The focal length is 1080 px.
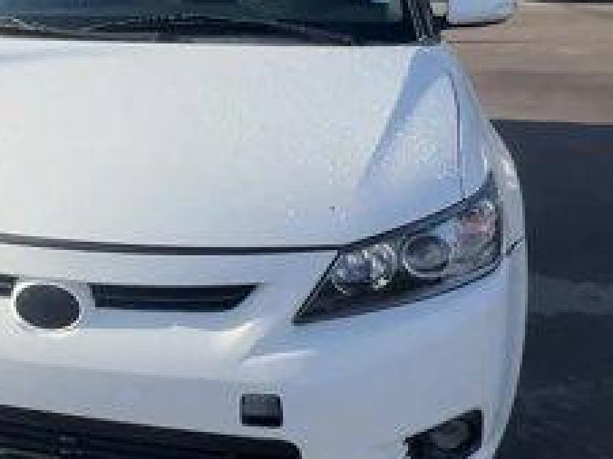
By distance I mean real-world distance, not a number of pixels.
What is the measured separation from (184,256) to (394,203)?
48 cm

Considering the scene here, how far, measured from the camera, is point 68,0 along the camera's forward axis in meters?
3.67

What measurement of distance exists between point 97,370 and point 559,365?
2.15 meters

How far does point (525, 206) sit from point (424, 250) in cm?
348

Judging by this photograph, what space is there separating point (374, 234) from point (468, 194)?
1.02ft

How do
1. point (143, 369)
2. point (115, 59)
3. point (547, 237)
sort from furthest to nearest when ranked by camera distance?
point (547, 237), point (115, 59), point (143, 369)

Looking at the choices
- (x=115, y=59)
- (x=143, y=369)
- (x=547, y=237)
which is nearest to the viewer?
(x=143, y=369)

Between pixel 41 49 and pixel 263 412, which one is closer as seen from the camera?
pixel 263 412

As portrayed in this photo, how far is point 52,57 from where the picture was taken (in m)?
3.10

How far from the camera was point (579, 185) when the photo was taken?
6206mm

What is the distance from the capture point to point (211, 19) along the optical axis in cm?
349

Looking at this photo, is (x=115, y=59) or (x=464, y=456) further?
(x=115, y=59)

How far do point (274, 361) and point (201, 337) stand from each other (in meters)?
0.15

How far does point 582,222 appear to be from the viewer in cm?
552

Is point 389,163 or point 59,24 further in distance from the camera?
point 59,24

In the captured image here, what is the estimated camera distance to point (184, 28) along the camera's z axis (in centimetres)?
344

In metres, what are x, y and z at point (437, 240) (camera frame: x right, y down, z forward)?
(0.27, 0.02, 2.39)

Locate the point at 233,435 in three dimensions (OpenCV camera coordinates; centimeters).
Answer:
(-15, 41, 218)

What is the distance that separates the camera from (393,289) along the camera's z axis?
2.31 metres

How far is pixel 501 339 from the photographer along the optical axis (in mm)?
2456

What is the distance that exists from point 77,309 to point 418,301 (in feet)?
2.29

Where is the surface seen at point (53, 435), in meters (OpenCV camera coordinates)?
(-0.53, 0.44, 2.24)

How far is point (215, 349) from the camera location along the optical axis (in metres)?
2.15
